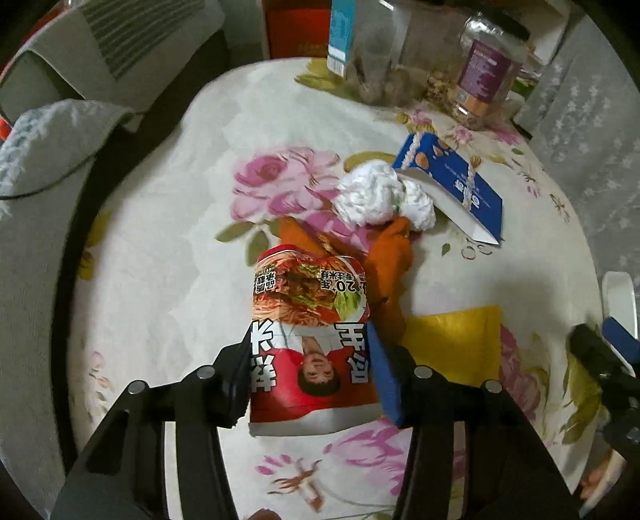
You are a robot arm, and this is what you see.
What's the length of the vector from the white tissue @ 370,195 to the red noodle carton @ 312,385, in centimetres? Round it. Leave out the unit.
11
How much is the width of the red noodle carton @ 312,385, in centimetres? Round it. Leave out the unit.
5
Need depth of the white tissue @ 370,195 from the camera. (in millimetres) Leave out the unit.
145
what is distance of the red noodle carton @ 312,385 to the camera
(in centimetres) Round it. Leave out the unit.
9
